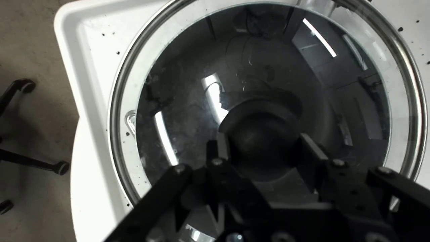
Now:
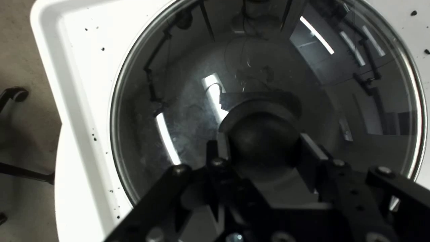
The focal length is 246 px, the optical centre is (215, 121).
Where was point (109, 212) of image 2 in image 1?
[120, 201]
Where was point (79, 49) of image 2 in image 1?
[96, 52]
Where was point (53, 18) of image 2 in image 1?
[74, 24]
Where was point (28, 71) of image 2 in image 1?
[35, 63]
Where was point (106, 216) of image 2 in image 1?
[117, 205]
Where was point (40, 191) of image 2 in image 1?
[45, 179]
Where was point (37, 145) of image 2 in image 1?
[43, 135]
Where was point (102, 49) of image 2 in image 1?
[118, 52]
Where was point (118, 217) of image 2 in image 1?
[128, 205]
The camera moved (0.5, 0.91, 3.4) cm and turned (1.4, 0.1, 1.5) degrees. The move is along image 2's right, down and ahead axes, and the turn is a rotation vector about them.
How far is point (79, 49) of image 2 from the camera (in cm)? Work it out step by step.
In image 1: (96, 52)
Lens distortion: small
With the camera's turn undone = (96, 52) rotated by (-1.4, -0.1, -1.5) degrees = (95, 62)
Disparity in x = 95 - 79 = 16 px
Pixels from centre = 95 - 215 = -120 px
Depth = (focal length * move right - pixels from centre * move ahead) / disparity = (246 * 0.5 - (-120) * 3.4) / 16 = (123 - (-408)) / 16 = 531 / 16 = 33.2 cm
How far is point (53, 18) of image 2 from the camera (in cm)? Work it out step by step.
In image 1: (74, 24)
Lens distortion: small
With the camera's turn undone = (74, 24) rotated by (-1.4, -0.1, -1.5) degrees = (72, 34)
Disparity in x = 72 - 53 = 19 px
Pixels from centre = 72 - 215 = -143 px
Depth = (focal length * move right - pixels from centre * move ahead) / disparity = (246 * 0.5 - (-143) * 3.4) / 19 = (123 - (-486.2)) / 19 = 609.2 / 19 = 32.1 cm
